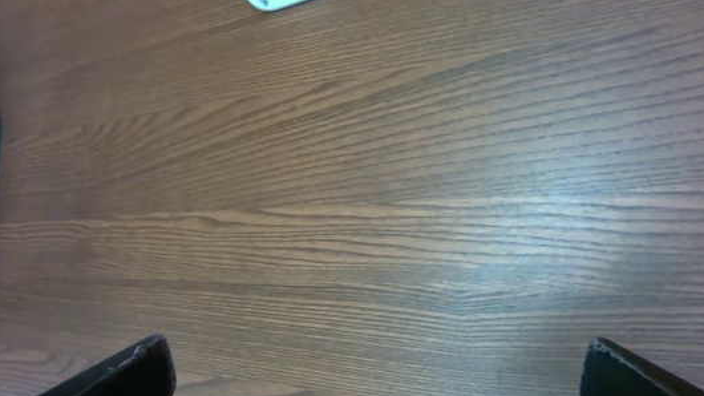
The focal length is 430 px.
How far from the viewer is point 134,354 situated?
0.084 m

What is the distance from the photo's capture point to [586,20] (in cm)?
32.3

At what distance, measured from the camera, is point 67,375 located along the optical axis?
517 millimetres

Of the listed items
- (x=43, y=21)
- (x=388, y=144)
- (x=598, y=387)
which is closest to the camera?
(x=598, y=387)

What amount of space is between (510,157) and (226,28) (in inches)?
13.61

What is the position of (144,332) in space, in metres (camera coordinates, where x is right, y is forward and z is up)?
(-0.224, 0.474, -0.146)

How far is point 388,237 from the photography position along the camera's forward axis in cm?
36.8

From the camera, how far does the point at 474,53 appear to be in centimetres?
35.8

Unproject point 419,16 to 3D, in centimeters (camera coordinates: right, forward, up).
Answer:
(6.1, 38.7, 16.4)

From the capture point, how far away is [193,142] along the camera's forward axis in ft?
1.592

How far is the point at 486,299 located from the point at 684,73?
0.701 ft

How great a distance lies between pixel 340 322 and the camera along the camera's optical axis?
1.231 ft

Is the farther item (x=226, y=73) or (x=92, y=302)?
(x=92, y=302)

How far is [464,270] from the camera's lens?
1.099ft

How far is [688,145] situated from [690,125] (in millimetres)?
14

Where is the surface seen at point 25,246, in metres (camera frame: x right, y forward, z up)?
(-0.432, 0.590, -0.065)

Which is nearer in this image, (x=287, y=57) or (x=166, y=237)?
(x=287, y=57)

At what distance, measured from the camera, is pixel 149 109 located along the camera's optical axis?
0.524 m

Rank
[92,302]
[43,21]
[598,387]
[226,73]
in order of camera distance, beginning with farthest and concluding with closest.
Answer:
1. [43,21]
2. [92,302]
3. [226,73]
4. [598,387]

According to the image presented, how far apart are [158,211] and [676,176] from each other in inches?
19.16

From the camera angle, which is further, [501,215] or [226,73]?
[226,73]

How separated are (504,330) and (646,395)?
0.860 ft

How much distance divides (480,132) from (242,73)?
0.265 meters
